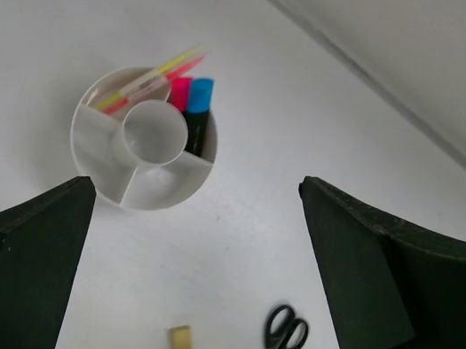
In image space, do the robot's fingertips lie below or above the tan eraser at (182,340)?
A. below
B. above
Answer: B
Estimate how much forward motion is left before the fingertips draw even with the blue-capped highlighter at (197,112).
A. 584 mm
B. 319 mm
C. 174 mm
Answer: C
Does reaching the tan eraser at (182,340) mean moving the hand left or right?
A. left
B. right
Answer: A
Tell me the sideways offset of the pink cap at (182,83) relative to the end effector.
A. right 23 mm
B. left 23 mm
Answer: B
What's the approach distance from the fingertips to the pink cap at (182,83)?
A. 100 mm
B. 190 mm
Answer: B
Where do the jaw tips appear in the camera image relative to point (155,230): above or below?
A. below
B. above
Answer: B
